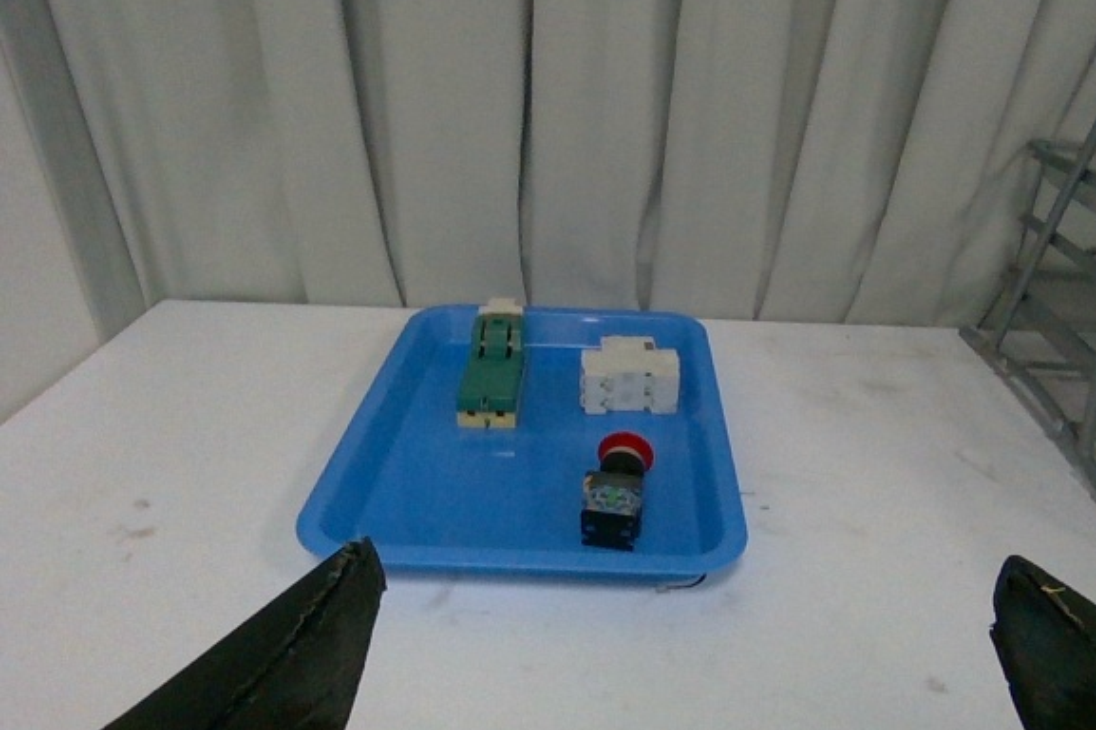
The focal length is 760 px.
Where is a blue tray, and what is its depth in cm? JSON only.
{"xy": [449, 497], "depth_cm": 51.3}
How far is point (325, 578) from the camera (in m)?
0.09
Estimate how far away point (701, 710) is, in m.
0.38
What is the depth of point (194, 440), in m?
0.56
